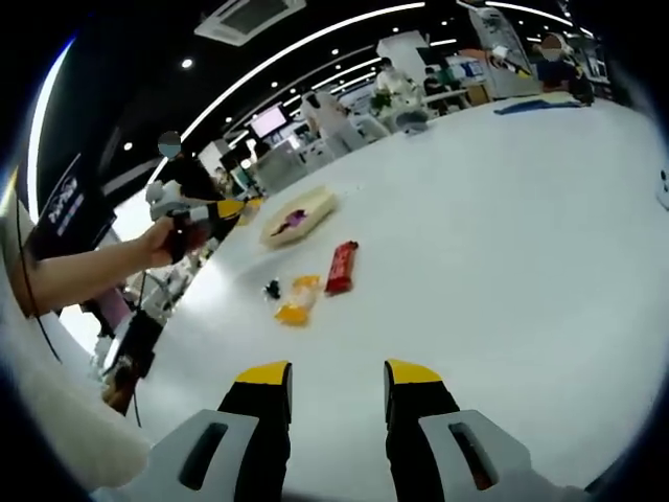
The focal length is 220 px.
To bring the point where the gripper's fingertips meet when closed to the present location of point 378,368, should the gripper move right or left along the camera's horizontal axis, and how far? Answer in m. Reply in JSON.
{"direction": "right", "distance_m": 0.022}

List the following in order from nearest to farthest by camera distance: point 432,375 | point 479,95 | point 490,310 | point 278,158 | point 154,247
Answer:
1. point 432,375
2. point 490,310
3. point 154,247
4. point 278,158
5. point 479,95

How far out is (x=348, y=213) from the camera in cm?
42.2

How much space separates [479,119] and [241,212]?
2.622ft

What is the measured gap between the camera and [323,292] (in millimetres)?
276

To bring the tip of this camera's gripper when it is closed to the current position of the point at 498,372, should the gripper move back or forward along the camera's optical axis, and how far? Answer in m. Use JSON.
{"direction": "back", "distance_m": 0.022}

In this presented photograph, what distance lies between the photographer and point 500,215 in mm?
208

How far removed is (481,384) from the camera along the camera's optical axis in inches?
4.24

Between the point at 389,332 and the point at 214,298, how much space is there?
442 millimetres

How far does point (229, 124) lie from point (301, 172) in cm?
394.1

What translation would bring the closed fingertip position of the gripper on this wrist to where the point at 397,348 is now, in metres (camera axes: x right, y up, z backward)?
(0.038, -0.018, -0.039)

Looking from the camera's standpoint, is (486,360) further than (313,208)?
No

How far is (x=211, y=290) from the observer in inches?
20.64

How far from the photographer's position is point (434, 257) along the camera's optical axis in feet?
0.727

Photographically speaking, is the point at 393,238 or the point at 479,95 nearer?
the point at 393,238

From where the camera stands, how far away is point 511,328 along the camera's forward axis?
0.121 metres

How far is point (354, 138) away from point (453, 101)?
214.9 cm

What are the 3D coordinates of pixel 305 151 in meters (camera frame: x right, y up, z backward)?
(-0.409, 1.369, -2.544)

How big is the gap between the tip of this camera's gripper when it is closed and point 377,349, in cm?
5.8

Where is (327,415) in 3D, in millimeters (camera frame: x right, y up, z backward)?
(-8, -126, -147)

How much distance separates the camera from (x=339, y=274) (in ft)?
0.866

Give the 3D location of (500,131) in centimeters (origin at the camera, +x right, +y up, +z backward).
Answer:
(42.5, 33.6, -39.0)

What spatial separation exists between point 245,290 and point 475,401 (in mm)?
408

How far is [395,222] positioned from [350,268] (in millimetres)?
102

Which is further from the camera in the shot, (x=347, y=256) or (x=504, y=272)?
(x=347, y=256)

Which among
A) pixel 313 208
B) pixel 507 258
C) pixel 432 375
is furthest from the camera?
pixel 313 208

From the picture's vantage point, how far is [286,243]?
1.559 feet
